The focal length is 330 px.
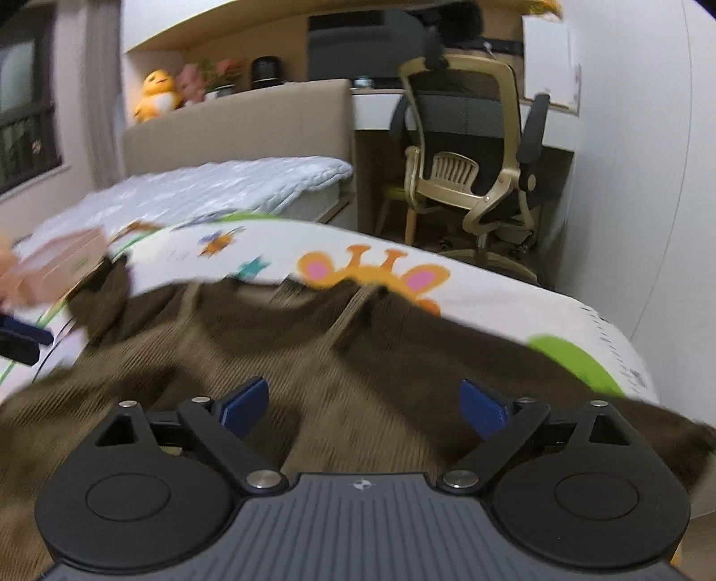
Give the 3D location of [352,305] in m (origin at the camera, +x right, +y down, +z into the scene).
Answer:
(-0.010, 0.000, 0.297)

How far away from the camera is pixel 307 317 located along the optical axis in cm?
30.5

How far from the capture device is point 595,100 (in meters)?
0.797

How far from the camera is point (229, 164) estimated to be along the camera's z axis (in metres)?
1.312

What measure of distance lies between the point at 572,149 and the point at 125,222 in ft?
5.160

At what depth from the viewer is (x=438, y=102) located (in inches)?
42.43

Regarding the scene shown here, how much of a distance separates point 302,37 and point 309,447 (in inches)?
80.62

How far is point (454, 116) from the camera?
1108 millimetres

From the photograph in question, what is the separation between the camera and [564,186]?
1185mm

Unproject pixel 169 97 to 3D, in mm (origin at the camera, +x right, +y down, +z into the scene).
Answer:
(-1223, -1314, 1558)

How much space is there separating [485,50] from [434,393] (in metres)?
1.863

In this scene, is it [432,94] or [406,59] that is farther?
[406,59]

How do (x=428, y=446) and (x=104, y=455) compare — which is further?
(x=428, y=446)

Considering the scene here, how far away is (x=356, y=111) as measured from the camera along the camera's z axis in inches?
48.23

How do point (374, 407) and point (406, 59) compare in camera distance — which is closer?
point (374, 407)

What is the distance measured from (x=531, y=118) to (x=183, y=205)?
1.002 m

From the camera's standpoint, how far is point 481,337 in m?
0.262
